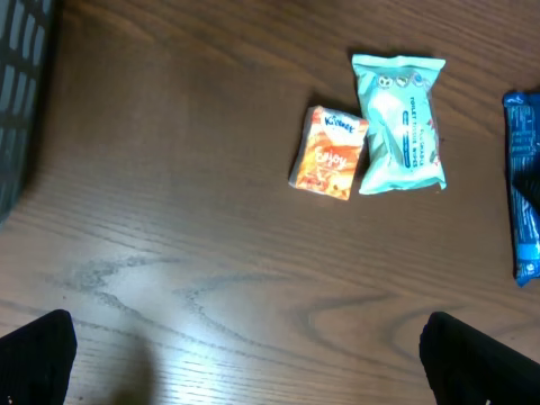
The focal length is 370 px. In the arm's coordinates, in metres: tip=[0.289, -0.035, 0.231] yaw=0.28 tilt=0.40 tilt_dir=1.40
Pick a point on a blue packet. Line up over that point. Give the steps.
Blue packet: at (539, 113)
Going straight down, the gripper lands at: (197, 214)
Offset right in the picture ≈ 0.333 m
Offset up in the picture ≈ 0.099 m
Picture right, in the arm's axes = (cos(yaw), sin(yaw)) = (cos(0.28), sin(0.28)) = (0.961, 0.276)
Picture up, in the arm's axes = (-sin(yaw), cos(yaw)) = (-0.276, 0.961)
Move = offset right × picture right + offset up × picture up = 0.333 × (0.961, 0.276) + 0.099 × (-0.276, 0.961) = (0.293, 0.187) m
Goal = tip + move = (0.289, -0.035) + (0.293, 0.187) = (0.582, 0.152) m
Distance to move = √(0.293² + 0.187²) = 0.348 m
Already lined up (within 0.02 m)? 0.348 ≥ 0.02, so no
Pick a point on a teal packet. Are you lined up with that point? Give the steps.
Teal packet: at (396, 79)
Going straight down, the gripper lands at: (197, 214)
Offset right in the picture ≈ 0.167 m
Offset up in the picture ≈ 0.118 m
Picture right, in the arm's axes = (cos(yaw), sin(yaw)) = (cos(0.28), sin(0.28)) = (0.961, 0.276)
Picture up, in the arm's axes = (-sin(yaw), cos(yaw)) = (-0.276, 0.961)
Move = offset right × picture right + offset up × picture up = 0.167 × (0.961, 0.276) + 0.118 × (-0.276, 0.961) = (0.128, 0.159) m
Goal = tip + move = (0.289, -0.035) + (0.128, 0.159) = (0.417, 0.124) m
Distance to move = √(0.128² + 0.159²) = 0.204 m
Lined up (within 0.02 m)? 0.204 ≥ 0.02, so no
